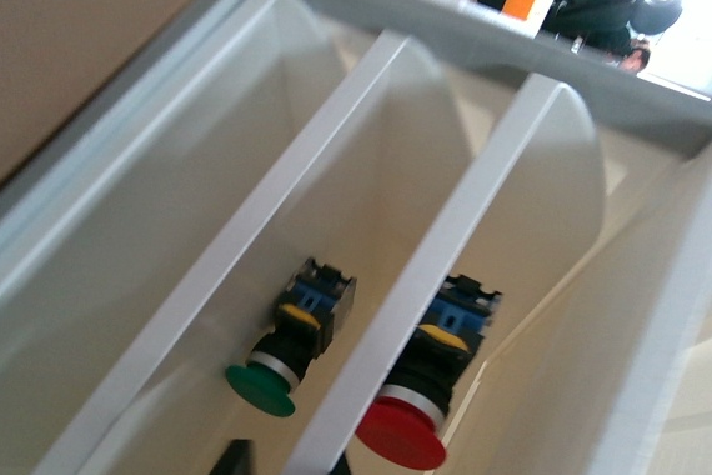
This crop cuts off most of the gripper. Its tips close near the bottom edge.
Operator: Going by the picture from the wrist, should the gripper shift up or shift down to point at the red button near 419,398?
Robot: Up.
Operator: Identify whether the red button near 419,398 is left or right of the gripper in the image.
Robot: Right.
Operator: Can you tell how far the red button near 419,398 is from the camera?
Robot: 19.3 centimeters.
